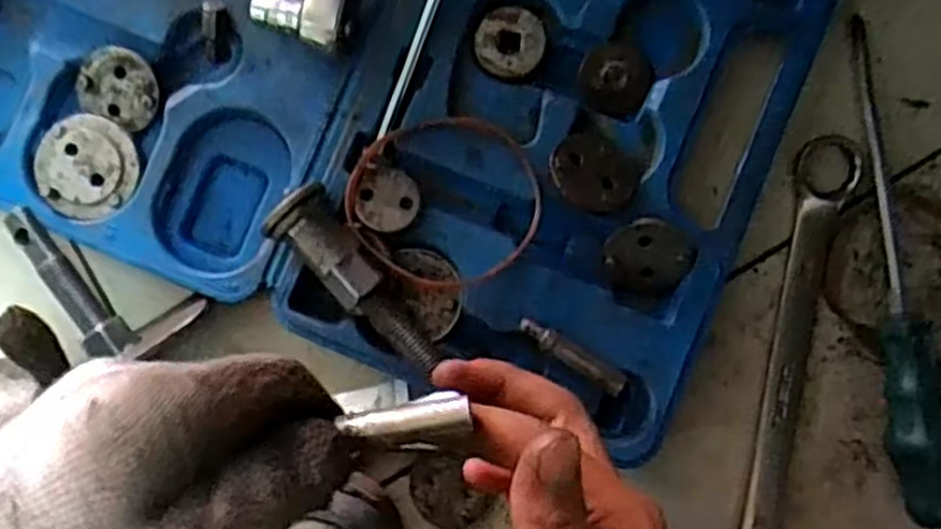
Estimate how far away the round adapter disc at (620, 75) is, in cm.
40.5
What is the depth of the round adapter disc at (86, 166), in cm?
40.4
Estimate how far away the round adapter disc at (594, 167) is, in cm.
38.7
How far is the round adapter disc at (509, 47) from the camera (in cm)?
40.2
